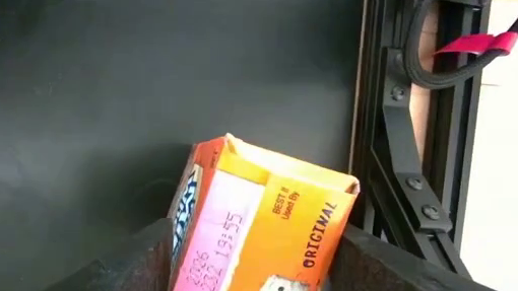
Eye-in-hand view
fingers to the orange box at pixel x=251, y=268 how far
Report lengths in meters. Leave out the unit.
0.023
